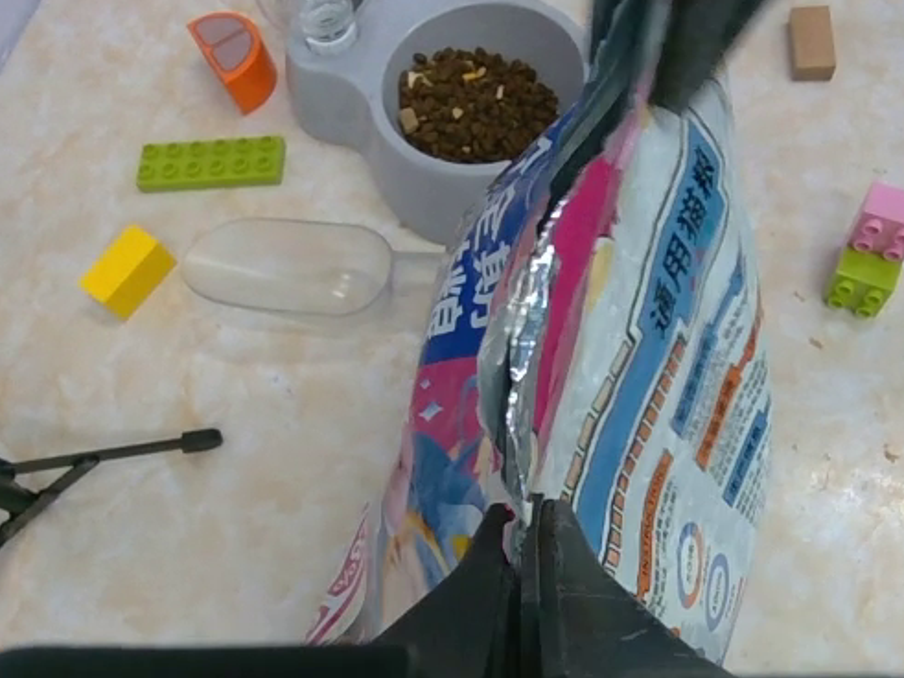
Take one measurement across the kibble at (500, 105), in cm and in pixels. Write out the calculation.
Actual span ≈ 9.9 cm
Edge pixels: (400, 105), (556, 105)
Span in the image = 556 − 400 = 156 px
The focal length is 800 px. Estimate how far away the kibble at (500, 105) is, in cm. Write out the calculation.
Distance from the camera = focal length × actual span ÷ span in the image = 800 × 9.9 ÷ 156 = 50.8 cm
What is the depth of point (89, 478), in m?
0.461
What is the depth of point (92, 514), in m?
0.453
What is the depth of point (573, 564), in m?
0.108
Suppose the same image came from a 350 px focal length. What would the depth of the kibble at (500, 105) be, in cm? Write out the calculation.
Distance from the camera = focal length × actual span ÷ span in the image = 350 × 9.9 ÷ 156 = 22.2 cm
